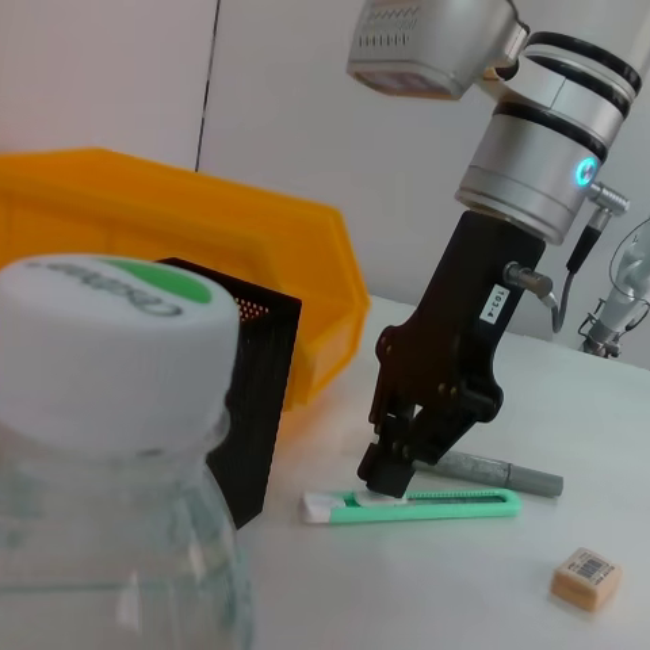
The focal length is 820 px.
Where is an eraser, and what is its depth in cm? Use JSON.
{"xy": [587, 578], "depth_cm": 37.9}
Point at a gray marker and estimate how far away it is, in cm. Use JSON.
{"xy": [496, 471], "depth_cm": 47.4}
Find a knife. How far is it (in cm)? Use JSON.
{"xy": [434, 503], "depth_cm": 42.8}
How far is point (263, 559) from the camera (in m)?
0.365
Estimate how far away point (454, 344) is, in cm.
37.3
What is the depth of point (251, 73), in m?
0.804
